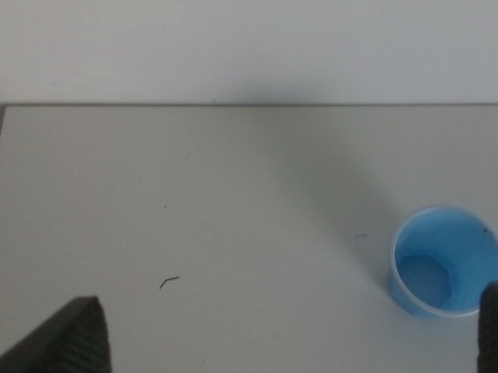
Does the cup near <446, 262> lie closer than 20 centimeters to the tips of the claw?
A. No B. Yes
A

